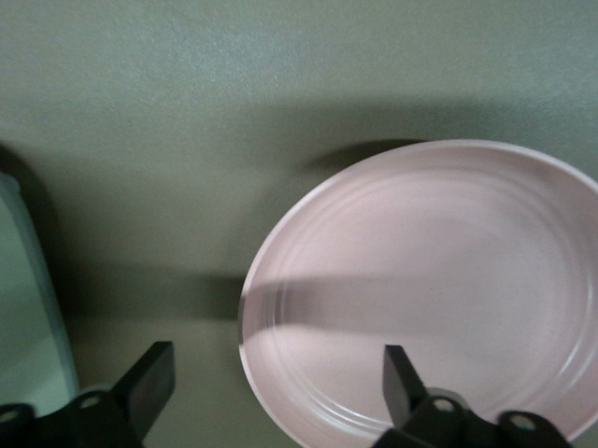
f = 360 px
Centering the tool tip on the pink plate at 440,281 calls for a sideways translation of 3.3 inches right.
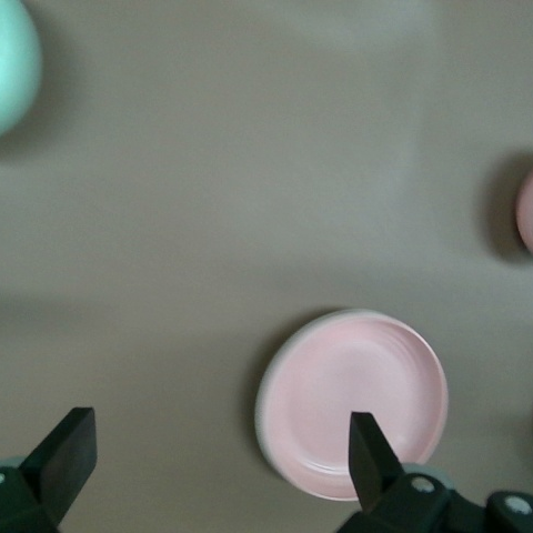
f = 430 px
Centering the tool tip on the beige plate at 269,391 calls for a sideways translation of 1.1 inches right.
